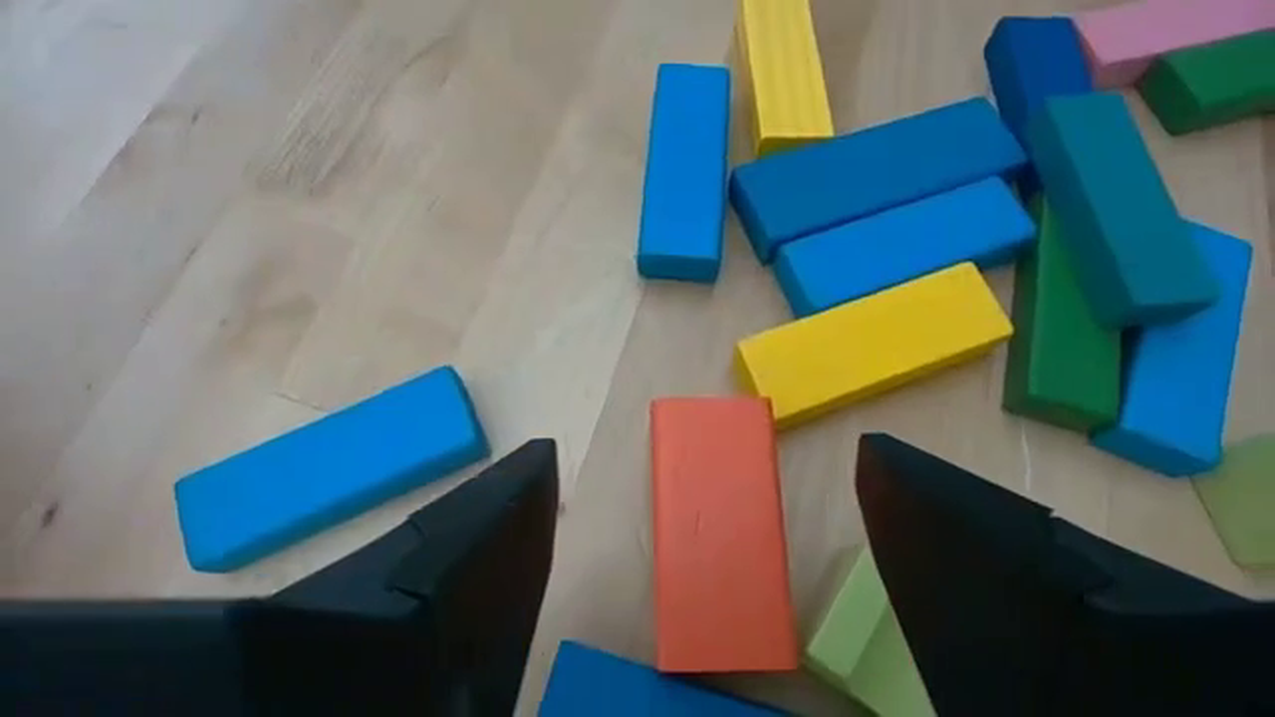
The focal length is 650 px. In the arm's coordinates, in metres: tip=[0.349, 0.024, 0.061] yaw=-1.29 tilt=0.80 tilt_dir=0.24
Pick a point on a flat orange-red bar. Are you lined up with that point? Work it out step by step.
Flat orange-red bar: at (716, 526)
Spot straight below the gripper: (683, 522)
Gap right in the image ≈ 0.007 m
Gap up in the image ≈ -0.001 m
Image right, in the arm's axes = (cos(yaw), sin(yaw)) = (cos(-1.29), sin(-1.29)) = (0.277, -0.961)
Image up, in the arm's axes = (-sin(yaw), cos(yaw)) = (0.961, 0.277)
Move = gap right × image right + gap up × image up = 0.007 × (0.277, -0.961) + (-0.001) × (0.961, 0.277) = (0.001, -0.007) m
Goal = tip + move = (0.349, 0.024) + (0.001, -0.007) = (0.350, 0.017) m
Length of the move = √(0.001² + (-0.007)²) = 0.007 m
Lined up (within 0.02 m)? 0.007 < 0.02, so yes
